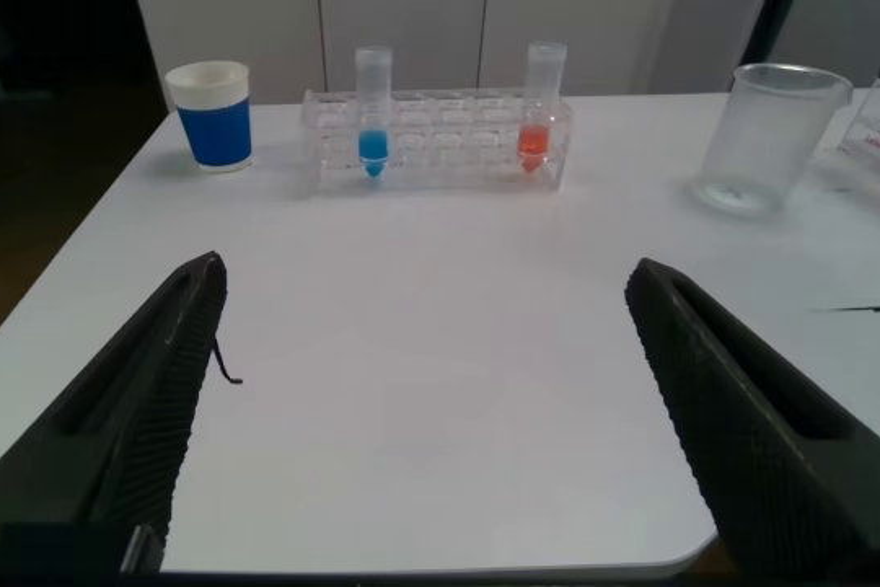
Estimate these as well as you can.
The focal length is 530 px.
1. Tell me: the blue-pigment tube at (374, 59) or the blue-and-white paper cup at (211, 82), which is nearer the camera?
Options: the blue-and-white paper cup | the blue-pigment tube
the blue-pigment tube
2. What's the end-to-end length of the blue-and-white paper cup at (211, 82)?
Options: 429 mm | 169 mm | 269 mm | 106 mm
106 mm
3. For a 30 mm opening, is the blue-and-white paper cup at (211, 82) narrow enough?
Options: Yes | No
No
